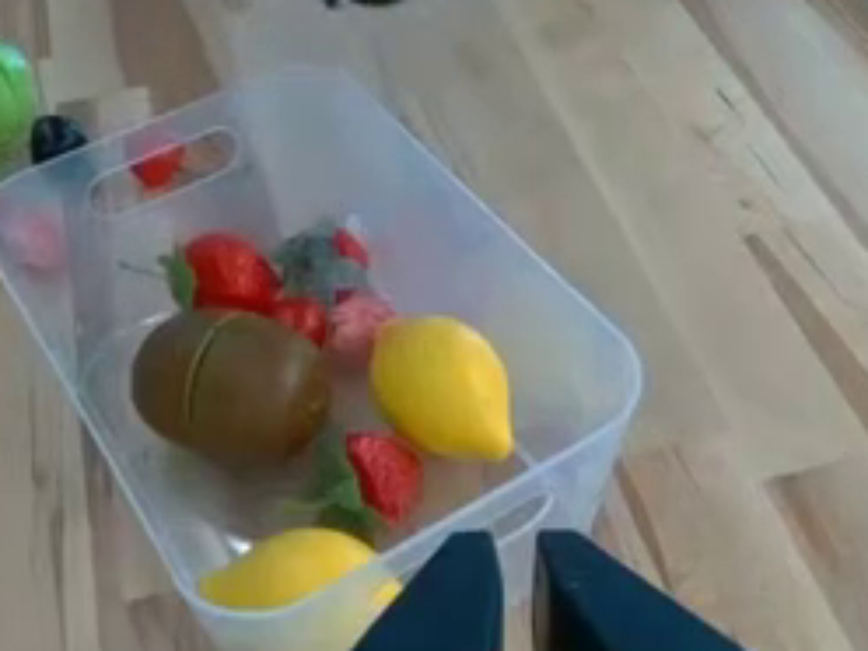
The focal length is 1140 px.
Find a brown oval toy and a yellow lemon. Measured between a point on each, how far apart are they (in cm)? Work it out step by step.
Brown oval toy: pixel (229, 376), depth ≈ 35.6 cm
Yellow lemon: pixel (439, 369), depth ≈ 33.1 cm
Difference in the image plane ≈ 6.5 cm
Depth difference = 35.6 - 33.1 = 2.5 cm
Distance = sqrt(difference in the image plane^2 + depth difference^2) = sqrt(6.5^2 + 2.5^2) = 7.0 cm
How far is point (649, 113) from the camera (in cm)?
51.7
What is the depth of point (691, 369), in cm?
41.9
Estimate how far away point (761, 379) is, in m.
0.415
